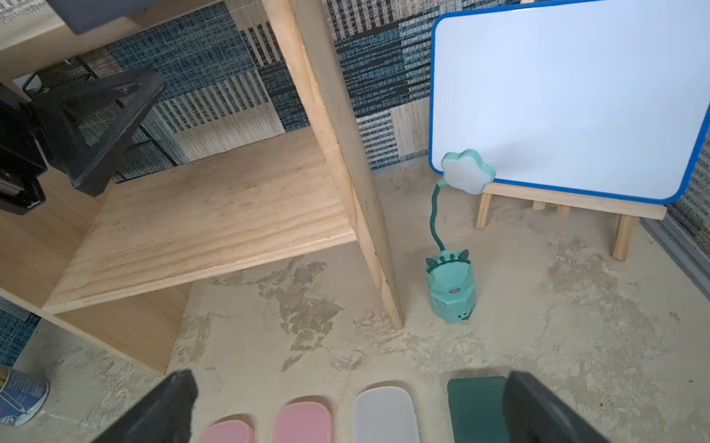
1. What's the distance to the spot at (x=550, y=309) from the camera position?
44.1 centimeters
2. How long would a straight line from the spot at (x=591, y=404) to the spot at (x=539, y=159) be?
27.3 centimeters
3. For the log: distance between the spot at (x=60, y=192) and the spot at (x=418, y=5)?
57.7 centimeters
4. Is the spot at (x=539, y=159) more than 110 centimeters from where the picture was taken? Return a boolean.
false
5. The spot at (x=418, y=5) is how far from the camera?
52.2 centimeters
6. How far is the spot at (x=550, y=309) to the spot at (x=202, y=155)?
66.6 centimeters
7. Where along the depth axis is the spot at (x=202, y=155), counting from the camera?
67.6 centimeters
